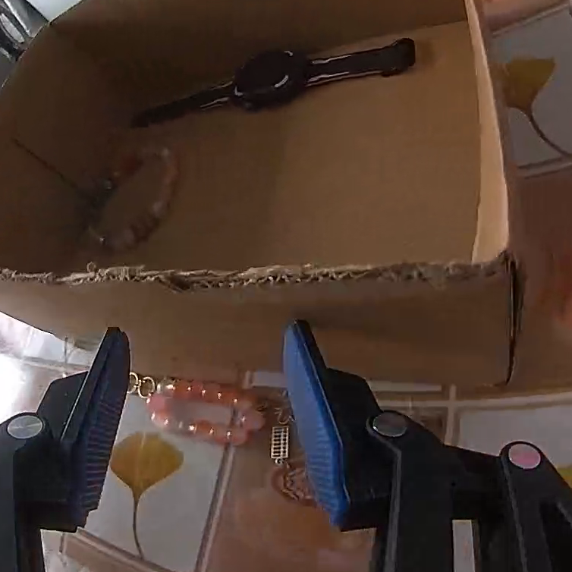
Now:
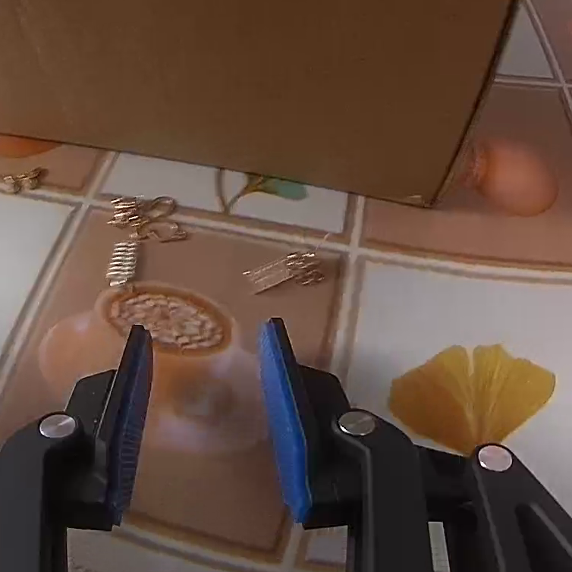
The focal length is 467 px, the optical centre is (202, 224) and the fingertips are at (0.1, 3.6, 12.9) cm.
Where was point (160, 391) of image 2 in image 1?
[319, 535]
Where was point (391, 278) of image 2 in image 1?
[481, 421]
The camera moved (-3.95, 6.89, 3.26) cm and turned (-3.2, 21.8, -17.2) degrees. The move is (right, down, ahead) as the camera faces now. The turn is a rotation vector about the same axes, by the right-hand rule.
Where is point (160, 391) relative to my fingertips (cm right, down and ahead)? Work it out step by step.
Match in image 1: (319, 535)
Lens distortion: noticeable, but triangulation still works here
Corrected for the turn = (319, 535) rotated by (3.2, -21.8, 17.2) degrees = (49, 497)
Disparity in x = 49 - 160 = -111 px
Pixels from centre = 49 - 202 = -153 px
Depth = (focal length * move right - pixels from centre * move ahead) / disparity = (467 * (-3.95) - (-153) * 3.26) / (-111) = (-1844.65 - (-498.78)) / (-111) = -1345.87 / (-111) = 12.1 cm
Right of the camera: about -1.1 cm
Down from the camera: about 4.5 cm
Offset = (right, down, depth) - fingertips = (-1.1, 4.5, 12.1) - (0.1, 3.6, 12.9) = (-1.2, 0.9, -0.8) cm
Between the fingers? yes
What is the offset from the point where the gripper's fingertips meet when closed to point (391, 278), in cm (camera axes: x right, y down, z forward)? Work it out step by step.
Match in image 1: (481, 421)
Lens distortion: too large to triangulate
Depth by eye: about 13.9 cm
Right of the camera: about 6.0 cm
Down from the camera: about 1.7 cm
Offset = (right, down, depth) - fingertips = (6.0, 1.7, 13.9) - (0.1, 3.6, 12.9) = (5.9, -1.9, 1.0) cm
Between the fingers? no
